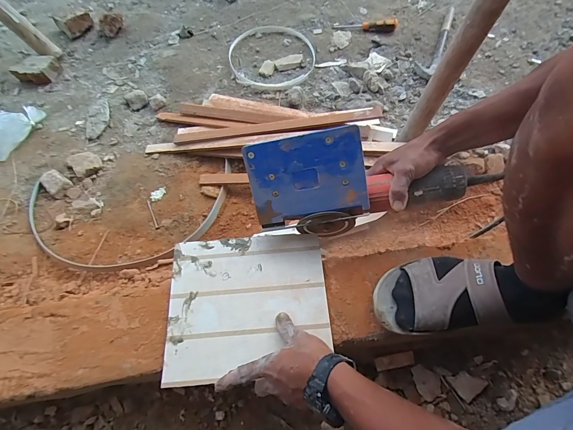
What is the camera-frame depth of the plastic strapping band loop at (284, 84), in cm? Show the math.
Edges: (228, 57), (316, 57)
True size across the view: about 27.0 cm
Size in the image = 316 - 228 = 88 px
Focal length: about 310 px
Distance from the camera = focal length * true size / size in the image = 310 * 27.0 / 88 = 95.1 cm
